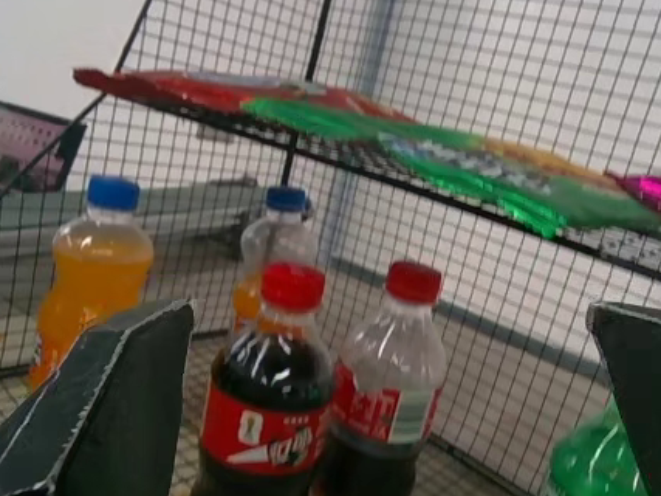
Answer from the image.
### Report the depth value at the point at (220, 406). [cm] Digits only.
28.7

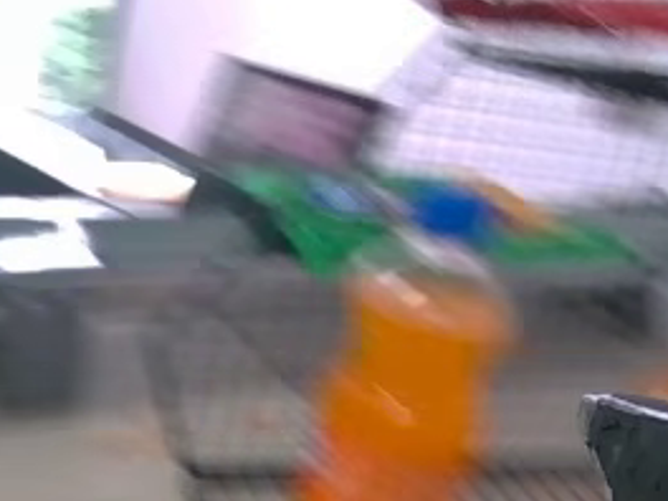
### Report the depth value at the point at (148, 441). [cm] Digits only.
44.6

